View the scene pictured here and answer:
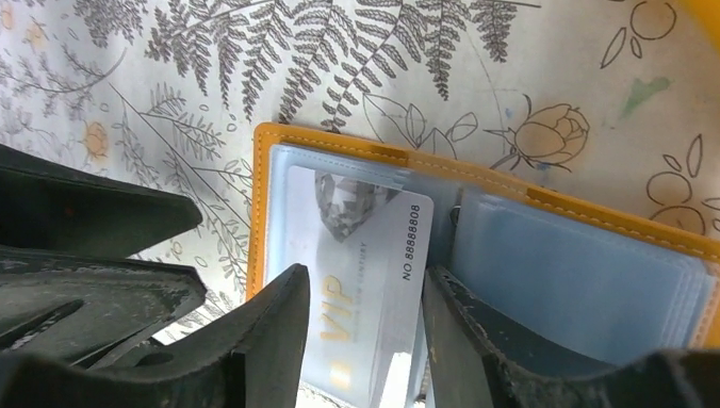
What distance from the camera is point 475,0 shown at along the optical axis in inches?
5.11

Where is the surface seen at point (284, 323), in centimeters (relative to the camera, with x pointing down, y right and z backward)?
(2.7, -1.7, -10.5)

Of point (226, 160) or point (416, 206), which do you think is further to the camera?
point (226, 160)

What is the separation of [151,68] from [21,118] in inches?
5.02

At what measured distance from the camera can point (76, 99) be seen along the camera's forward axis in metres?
0.24

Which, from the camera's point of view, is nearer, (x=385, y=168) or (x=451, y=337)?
(x=451, y=337)

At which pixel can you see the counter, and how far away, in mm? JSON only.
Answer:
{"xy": [231, 53], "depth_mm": 180}

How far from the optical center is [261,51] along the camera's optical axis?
0.17m

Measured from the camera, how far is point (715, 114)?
0.11 meters

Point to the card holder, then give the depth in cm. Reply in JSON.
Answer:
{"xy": [338, 141], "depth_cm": 16.1}

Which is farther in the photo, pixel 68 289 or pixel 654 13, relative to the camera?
pixel 68 289

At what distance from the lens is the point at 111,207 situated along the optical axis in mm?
182

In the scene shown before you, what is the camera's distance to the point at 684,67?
0.11 metres

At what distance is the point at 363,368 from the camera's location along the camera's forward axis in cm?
16.2

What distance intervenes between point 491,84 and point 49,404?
12.5 cm

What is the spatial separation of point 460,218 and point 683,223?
5.7 cm

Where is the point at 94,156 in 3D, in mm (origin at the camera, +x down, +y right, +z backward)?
(-25, -139, -243)

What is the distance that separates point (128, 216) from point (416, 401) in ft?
0.44

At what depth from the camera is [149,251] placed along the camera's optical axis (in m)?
0.23
